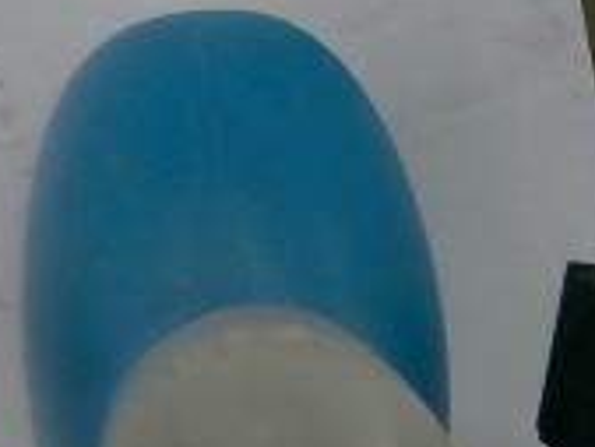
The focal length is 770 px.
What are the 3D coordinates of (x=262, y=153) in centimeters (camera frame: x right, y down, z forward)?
(-0.4, -0.8, 8.7)

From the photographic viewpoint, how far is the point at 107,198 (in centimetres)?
8.5

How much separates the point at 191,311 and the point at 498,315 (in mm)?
216

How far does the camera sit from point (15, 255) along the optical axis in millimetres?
236

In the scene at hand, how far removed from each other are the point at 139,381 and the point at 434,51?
0.700 feet

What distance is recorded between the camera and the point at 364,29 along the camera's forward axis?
10.11 inches

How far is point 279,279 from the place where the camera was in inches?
3.09

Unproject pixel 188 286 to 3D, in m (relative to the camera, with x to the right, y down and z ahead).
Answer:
(-0.011, 0.007, 0.078)

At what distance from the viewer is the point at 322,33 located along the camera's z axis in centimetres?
25.4

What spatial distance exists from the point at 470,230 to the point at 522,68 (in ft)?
0.180

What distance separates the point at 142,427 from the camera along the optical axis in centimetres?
6.4

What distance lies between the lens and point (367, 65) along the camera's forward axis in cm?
25.8

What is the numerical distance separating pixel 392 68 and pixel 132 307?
196 millimetres

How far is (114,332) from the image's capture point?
0.253ft

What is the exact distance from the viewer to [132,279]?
0.263 feet

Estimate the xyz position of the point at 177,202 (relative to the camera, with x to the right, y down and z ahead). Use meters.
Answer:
(-0.013, -0.002, 0.083)

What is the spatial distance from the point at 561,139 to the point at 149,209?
219 millimetres
